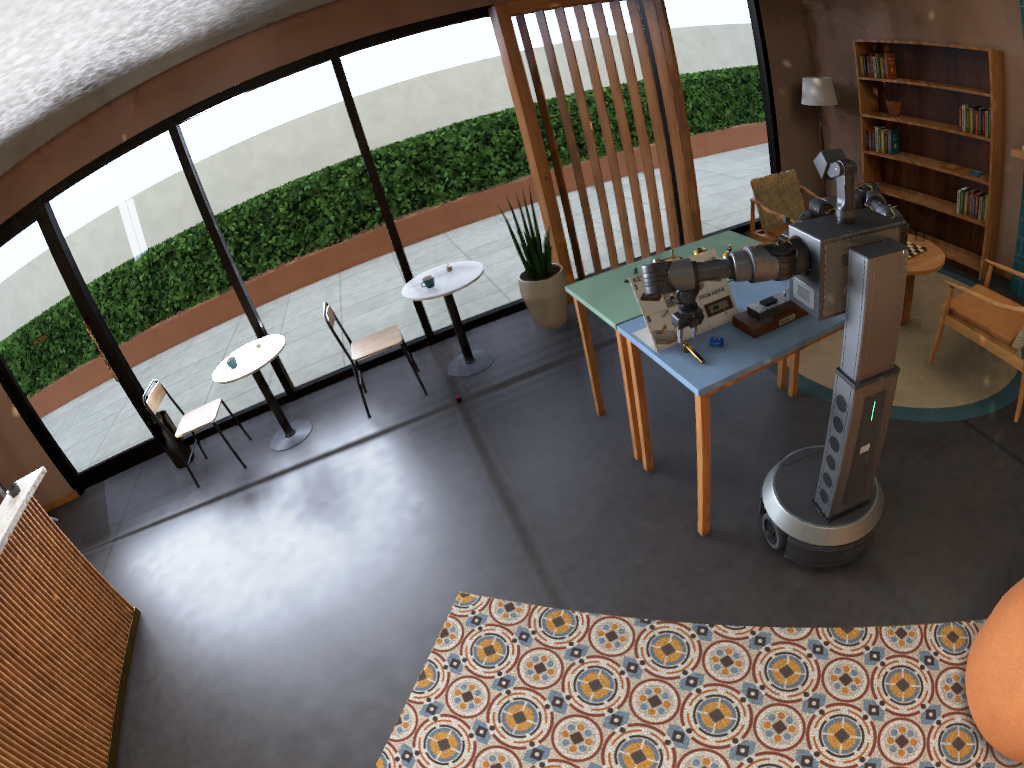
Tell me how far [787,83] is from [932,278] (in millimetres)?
2452

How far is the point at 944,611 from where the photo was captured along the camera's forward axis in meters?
1.441

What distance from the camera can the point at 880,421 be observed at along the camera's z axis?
1.507 metres

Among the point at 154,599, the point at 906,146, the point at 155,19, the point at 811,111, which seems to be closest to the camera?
the point at 155,19

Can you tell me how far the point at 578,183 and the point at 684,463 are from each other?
2530 mm

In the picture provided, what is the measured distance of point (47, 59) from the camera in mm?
1385

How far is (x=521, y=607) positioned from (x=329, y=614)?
37.92 inches

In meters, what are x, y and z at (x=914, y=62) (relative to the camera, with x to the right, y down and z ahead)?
(3.541, -2.828, 3.025)

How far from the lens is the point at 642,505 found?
2424mm

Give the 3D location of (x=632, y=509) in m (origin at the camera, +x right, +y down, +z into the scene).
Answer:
(0.578, 0.602, 2.421)

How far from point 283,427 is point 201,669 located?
1.965m

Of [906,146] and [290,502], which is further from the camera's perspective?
[906,146]

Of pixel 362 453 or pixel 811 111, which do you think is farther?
pixel 811 111

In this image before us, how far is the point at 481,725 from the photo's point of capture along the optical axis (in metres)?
1.687

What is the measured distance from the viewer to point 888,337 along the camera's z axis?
4.402 ft

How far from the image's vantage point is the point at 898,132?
350.3 centimetres

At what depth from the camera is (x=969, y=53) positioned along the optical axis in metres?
2.457

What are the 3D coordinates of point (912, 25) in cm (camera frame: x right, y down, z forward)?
(347.1, -310.7, 283.0)

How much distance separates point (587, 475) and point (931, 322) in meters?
2.778

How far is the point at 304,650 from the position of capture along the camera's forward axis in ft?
6.976

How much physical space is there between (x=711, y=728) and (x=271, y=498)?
289.1 centimetres

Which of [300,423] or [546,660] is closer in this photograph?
[546,660]

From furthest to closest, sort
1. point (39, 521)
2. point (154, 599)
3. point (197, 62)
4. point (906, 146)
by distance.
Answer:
1. point (906, 146)
2. point (197, 62)
3. point (154, 599)
4. point (39, 521)
